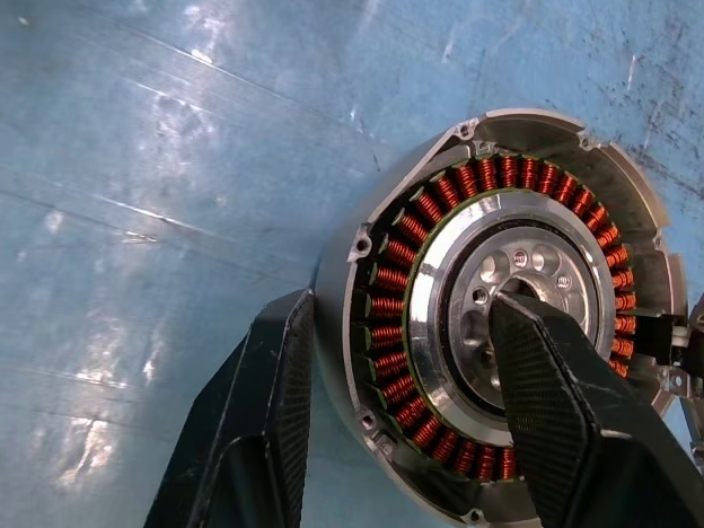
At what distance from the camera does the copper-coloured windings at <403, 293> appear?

9.9 cm

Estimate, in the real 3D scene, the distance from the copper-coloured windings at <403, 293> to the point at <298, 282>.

2.9 cm

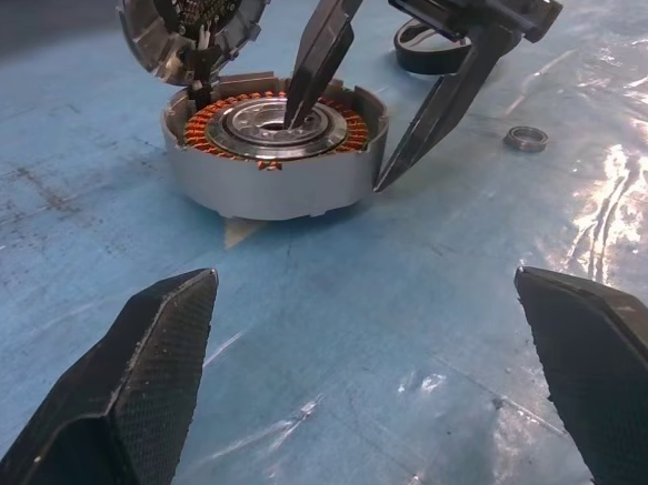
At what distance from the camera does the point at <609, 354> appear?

7.1 cm

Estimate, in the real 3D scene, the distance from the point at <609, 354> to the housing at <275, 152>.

12.5 cm

